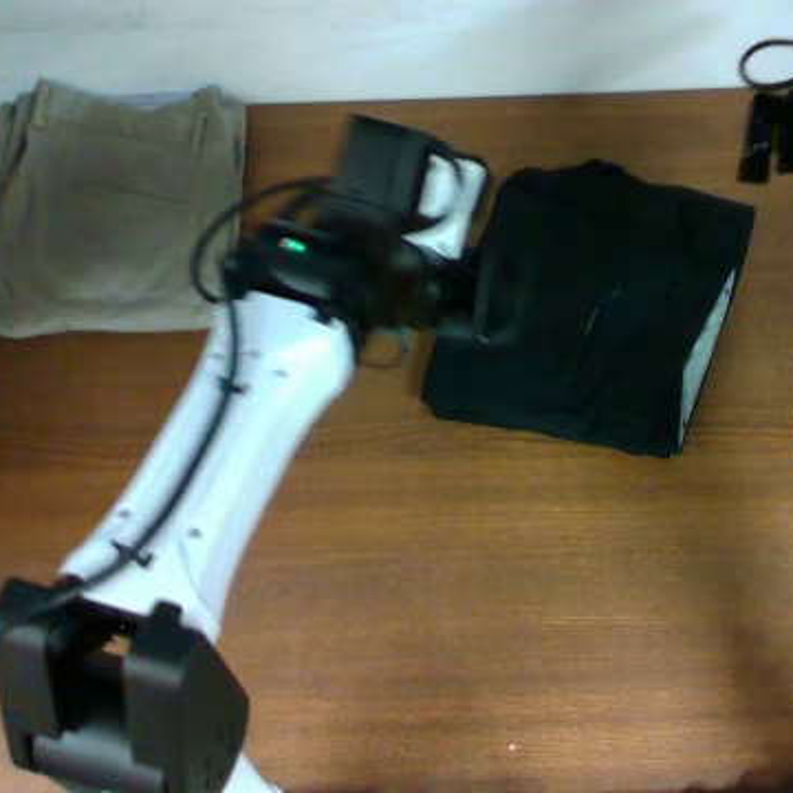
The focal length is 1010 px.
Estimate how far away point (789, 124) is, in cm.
75.2
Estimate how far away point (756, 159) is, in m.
0.773
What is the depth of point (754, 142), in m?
0.767
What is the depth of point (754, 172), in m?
0.772
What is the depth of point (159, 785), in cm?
45.1
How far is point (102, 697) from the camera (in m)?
0.465
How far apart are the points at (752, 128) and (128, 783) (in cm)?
60.4
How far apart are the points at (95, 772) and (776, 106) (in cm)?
63.4
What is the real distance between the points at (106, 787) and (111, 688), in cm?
4.3
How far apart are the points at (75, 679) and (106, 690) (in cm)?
1.6
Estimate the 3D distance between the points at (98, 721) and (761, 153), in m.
0.591
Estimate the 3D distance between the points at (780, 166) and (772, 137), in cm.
3.0
